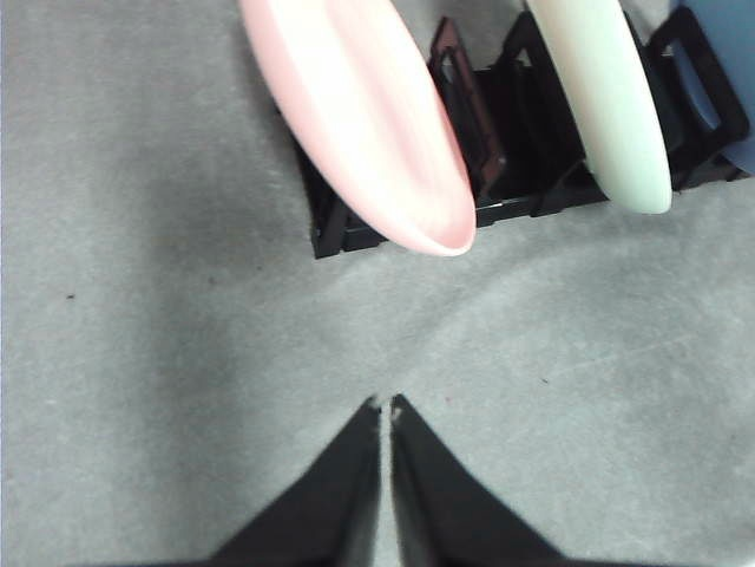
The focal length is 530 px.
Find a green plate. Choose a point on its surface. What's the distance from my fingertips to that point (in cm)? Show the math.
Where the fingertips would meet: at (390, 412), depth: about 12.3 cm
Green plate: at (602, 96), depth: about 25.1 cm
Forward = object depth - fingertip depth = 25.1 - 12.3 = 12.8 cm
Right of the fingertips: about 9.9 cm
Down from the fingertips: about -11.7 cm
Straight-line distance = sqrt(forward^2 + right^2 + down^2) = sqrt(12.8^2 + 9.9^2 + (-11.7)^2) = 20.0 cm
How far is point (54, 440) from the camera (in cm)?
27.1
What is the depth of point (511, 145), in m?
0.374
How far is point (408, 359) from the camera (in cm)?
32.9
